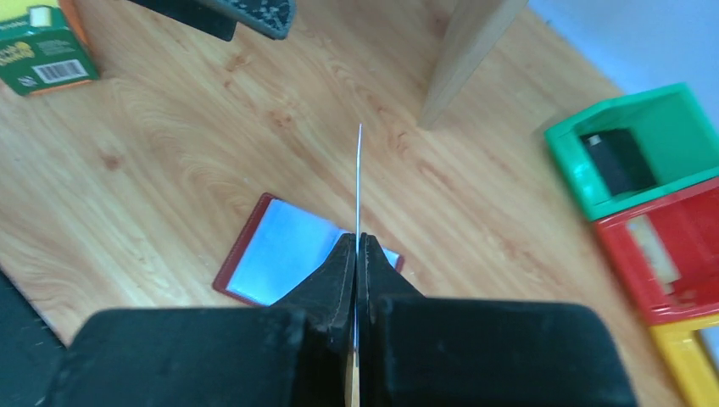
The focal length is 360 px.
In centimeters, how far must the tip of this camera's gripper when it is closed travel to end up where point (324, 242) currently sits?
21.0

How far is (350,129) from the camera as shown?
1.363 ft

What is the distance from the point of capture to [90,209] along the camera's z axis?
1.071 ft

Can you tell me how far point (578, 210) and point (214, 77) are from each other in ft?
1.507

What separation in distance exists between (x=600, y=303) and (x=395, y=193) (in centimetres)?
26.6

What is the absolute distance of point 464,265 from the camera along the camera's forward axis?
1.275ft

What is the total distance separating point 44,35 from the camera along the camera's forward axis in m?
0.306

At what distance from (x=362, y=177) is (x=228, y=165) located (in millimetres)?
140

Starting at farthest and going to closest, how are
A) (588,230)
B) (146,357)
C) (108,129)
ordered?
(588,230) → (108,129) → (146,357)

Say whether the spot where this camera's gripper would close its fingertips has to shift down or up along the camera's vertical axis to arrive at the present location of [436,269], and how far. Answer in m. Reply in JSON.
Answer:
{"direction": "down", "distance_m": 0.053}

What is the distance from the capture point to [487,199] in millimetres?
423

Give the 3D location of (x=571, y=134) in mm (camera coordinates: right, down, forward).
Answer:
(254, -79, 426)

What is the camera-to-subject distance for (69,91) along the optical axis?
1.176 feet

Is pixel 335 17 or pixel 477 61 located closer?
pixel 477 61

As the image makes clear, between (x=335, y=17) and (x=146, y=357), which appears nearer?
(x=146, y=357)

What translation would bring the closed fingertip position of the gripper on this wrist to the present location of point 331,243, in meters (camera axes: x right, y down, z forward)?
(-0.018, 0.024, 0.211)

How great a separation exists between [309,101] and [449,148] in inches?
6.85

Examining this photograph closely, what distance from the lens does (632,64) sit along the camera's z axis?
0.534 metres

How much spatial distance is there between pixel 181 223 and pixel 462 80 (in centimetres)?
30.1

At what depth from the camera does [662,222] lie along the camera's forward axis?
459 mm

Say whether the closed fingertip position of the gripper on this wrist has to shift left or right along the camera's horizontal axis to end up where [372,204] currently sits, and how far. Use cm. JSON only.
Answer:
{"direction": "right", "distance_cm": 2.4}

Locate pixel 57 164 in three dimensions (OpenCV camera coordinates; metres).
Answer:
(-0.276, -0.034, 0.333)

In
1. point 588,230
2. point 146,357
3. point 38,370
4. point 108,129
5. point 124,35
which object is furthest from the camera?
point 588,230

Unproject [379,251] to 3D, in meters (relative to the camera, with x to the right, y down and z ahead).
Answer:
(0.008, 0.017, 0.123)

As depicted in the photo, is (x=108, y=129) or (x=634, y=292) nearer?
(x=108, y=129)

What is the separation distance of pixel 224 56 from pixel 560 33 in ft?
1.636

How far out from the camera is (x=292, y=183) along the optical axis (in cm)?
37.8
